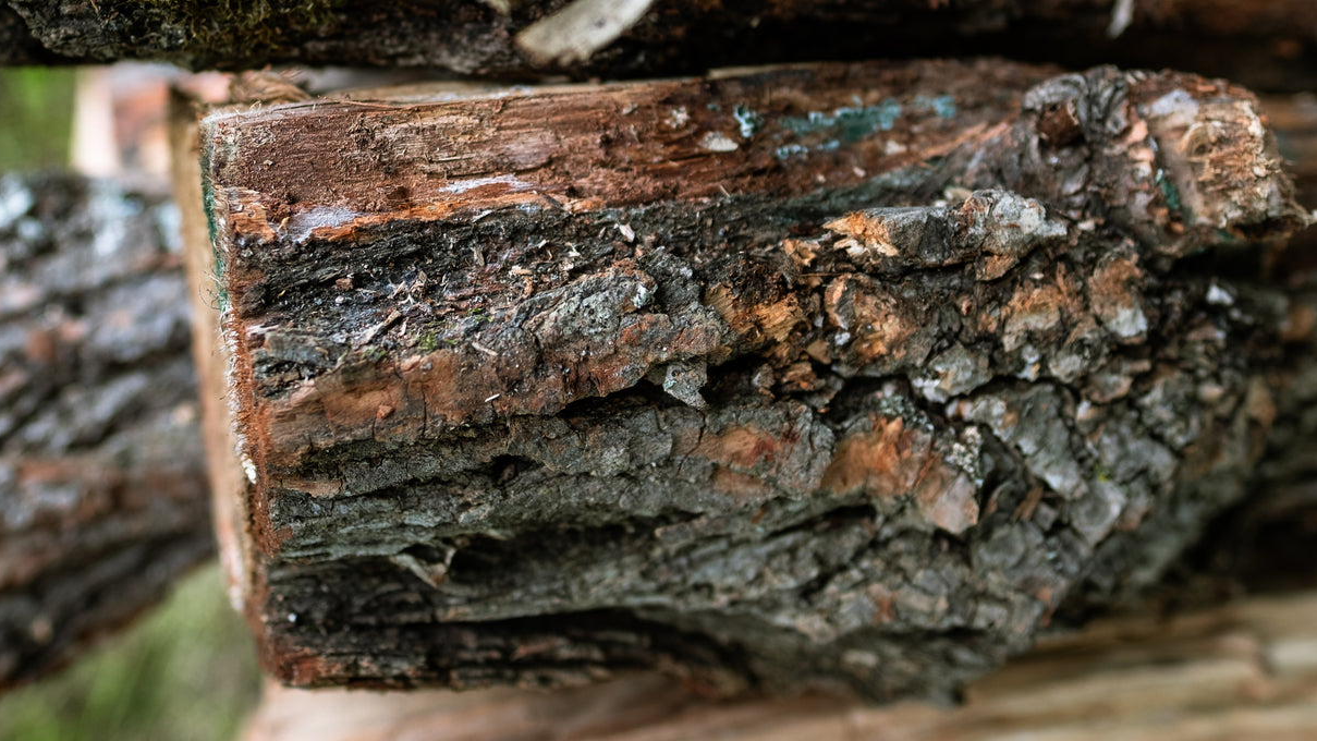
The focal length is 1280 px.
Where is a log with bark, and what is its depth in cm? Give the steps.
Pixel: (726, 364)
Endpoints: (211, 413), (1281, 315)
Apparent size = √((1281 - 211)² + (413 - 315)²) = 1074 px
Real size ≈ 24.0 cm
Depth = focal length · real size / apparent size = 1280 · 24.0 / 1074 = 28.6 cm
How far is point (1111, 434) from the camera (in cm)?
30.1
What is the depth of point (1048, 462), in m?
0.297
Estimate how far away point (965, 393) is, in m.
0.289
